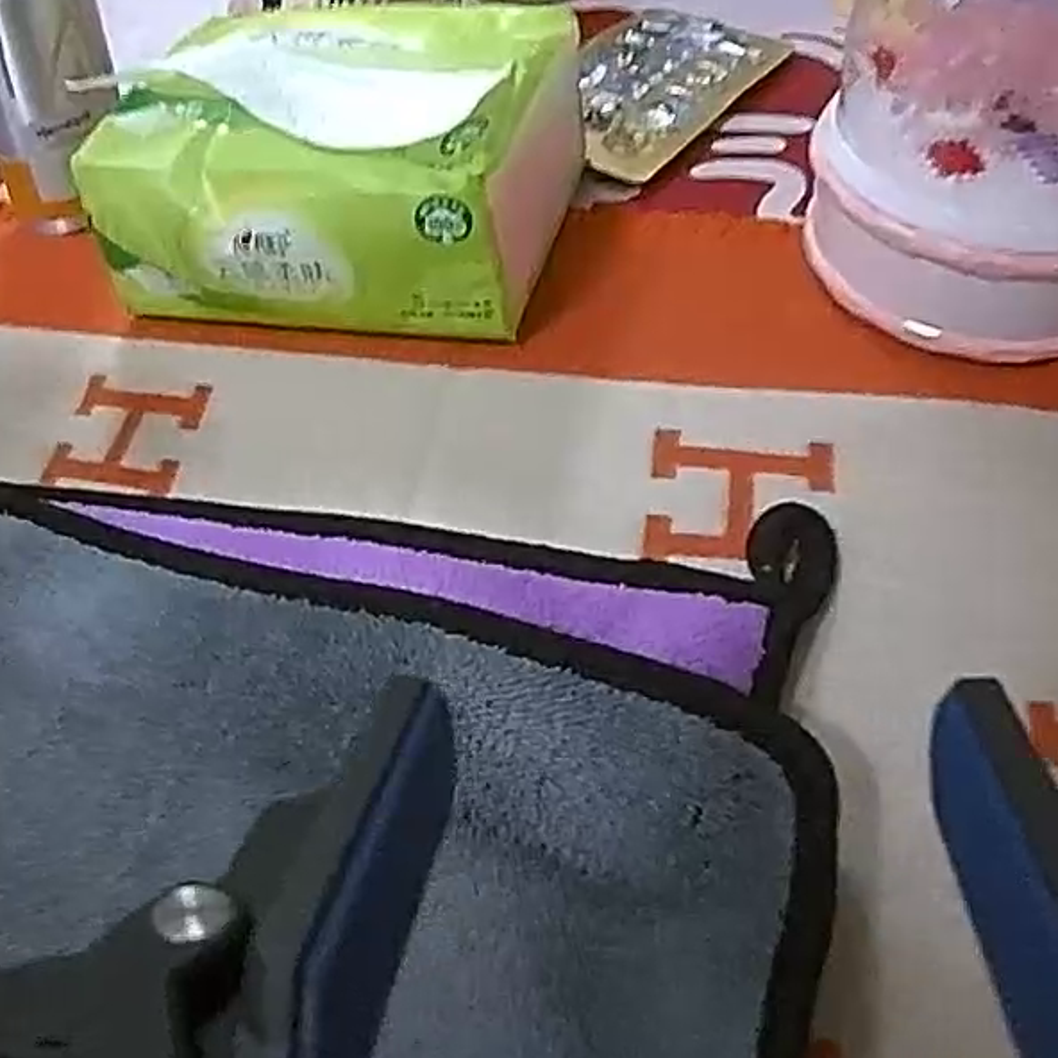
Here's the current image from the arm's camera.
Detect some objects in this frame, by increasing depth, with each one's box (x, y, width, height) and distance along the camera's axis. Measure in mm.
- green tissue pack: [71, 5, 512, 335]; 263 mm
- pill blister pack: [579, 11, 215, 175]; 399 mm

